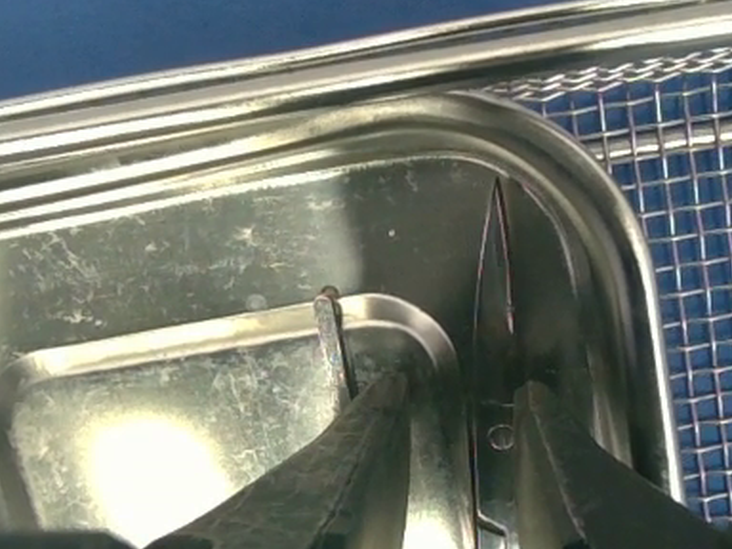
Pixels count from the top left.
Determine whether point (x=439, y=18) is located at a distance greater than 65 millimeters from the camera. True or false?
true

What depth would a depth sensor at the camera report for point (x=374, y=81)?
88 millimeters.

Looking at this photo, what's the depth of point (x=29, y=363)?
172 millimeters from the camera.

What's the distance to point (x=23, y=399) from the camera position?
I'd say 173 millimeters.

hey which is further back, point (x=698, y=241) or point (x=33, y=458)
Point (x=33, y=458) lies farther out.

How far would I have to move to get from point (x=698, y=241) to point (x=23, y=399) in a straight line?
135 millimeters

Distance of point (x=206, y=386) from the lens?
Estimated at 166 millimeters.

